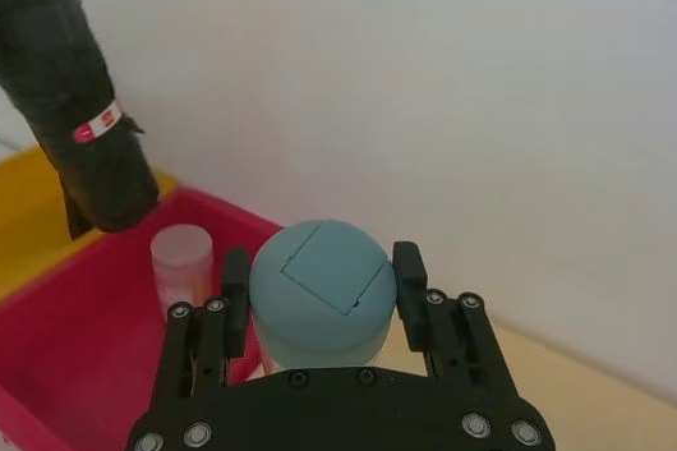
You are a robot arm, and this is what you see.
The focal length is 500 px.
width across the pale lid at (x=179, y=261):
0.048 meters
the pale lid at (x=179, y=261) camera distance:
0.391 meters
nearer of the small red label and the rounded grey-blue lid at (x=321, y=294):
The rounded grey-blue lid
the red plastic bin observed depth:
0.377 meters
